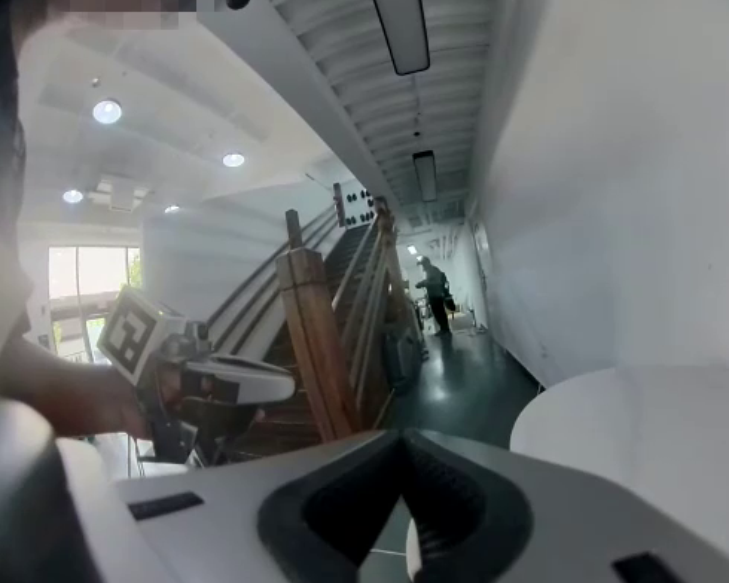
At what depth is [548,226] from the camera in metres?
1.042

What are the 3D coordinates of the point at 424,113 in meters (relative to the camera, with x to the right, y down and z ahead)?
(0.487, -1.645, 1.761)

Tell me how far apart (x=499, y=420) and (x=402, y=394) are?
1061 millimetres

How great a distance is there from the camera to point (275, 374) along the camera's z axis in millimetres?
198

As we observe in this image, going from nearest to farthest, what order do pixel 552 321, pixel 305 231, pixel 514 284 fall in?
pixel 552 321
pixel 514 284
pixel 305 231

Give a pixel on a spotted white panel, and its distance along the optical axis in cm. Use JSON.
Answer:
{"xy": [356, 205], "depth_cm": 696.4}

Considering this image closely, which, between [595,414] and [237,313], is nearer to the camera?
[595,414]

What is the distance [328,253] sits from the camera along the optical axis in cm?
444.3

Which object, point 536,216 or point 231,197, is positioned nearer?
point 536,216

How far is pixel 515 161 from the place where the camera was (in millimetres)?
1268

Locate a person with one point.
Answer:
(435,293)

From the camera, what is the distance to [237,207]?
2.587m

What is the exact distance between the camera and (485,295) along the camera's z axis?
3323 mm

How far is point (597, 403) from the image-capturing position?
0.823 ft

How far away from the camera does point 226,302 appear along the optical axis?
2150 mm

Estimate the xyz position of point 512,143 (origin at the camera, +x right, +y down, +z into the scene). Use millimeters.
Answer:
(965, -1062, 1221)

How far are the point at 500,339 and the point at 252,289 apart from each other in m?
3.286

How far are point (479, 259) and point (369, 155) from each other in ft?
7.568

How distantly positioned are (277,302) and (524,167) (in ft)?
9.293
